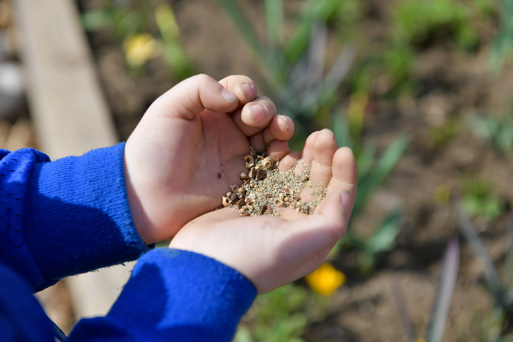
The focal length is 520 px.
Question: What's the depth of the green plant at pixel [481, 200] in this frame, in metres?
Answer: 0.530

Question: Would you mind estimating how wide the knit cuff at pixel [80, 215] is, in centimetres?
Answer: 8.1

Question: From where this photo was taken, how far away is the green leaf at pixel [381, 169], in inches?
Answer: 18.1

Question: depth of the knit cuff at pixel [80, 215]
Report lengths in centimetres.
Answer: 33.0

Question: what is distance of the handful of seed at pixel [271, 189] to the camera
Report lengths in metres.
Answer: 0.354

